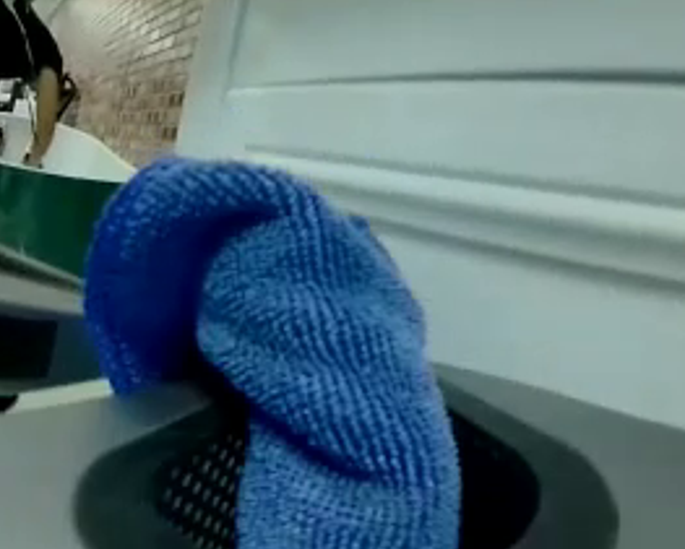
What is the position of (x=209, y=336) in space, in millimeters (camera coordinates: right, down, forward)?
(-27, 13, 79)

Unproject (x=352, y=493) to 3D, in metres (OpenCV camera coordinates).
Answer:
(0.002, 0.038, 0.068)

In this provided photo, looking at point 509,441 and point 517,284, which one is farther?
point 517,284

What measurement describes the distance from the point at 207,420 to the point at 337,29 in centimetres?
14.0

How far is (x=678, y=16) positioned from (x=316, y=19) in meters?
0.133

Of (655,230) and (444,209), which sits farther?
(444,209)

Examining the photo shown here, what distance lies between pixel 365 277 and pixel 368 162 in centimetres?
6.9

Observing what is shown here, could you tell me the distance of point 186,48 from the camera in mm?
1190

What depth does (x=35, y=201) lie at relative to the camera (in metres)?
0.938

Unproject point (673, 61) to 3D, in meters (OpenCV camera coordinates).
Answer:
(0.082, -0.047, 0.068)

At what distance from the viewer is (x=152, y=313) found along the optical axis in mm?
83

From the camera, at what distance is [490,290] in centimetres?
11.4

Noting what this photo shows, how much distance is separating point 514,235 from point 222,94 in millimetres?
164

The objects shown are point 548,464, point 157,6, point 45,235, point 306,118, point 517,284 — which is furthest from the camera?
point 157,6

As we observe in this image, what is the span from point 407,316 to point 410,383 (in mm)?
13

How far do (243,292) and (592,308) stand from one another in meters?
0.087

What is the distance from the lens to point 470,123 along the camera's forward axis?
0.106 m

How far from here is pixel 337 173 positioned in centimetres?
14.1

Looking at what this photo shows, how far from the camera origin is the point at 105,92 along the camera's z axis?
1.856 m

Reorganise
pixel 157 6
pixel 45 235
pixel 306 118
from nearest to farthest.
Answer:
1. pixel 306 118
2. pixel 45 235
3. pixel 157 6

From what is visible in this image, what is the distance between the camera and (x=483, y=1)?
0.096 m

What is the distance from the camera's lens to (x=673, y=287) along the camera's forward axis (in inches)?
3.23
